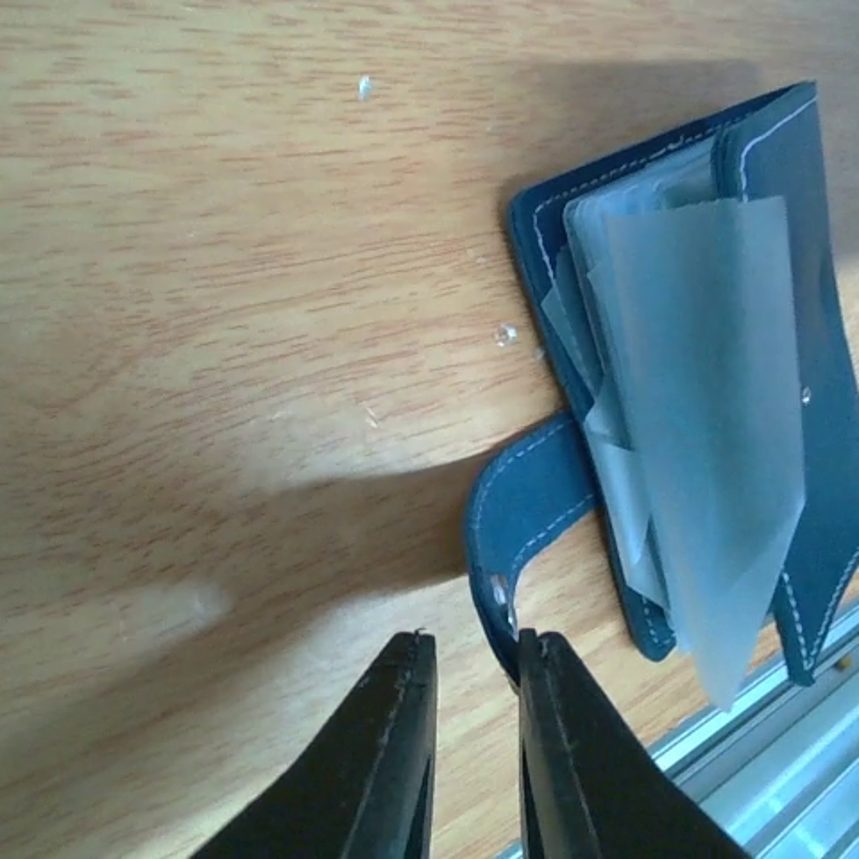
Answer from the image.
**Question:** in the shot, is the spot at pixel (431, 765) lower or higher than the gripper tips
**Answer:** lower

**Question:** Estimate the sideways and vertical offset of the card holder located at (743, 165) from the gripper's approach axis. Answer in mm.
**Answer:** right: 40 millimeters; up: 61 millimeters

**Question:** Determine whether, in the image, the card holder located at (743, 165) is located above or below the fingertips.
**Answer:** above

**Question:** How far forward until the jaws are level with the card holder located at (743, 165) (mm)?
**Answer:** 42 millimeters

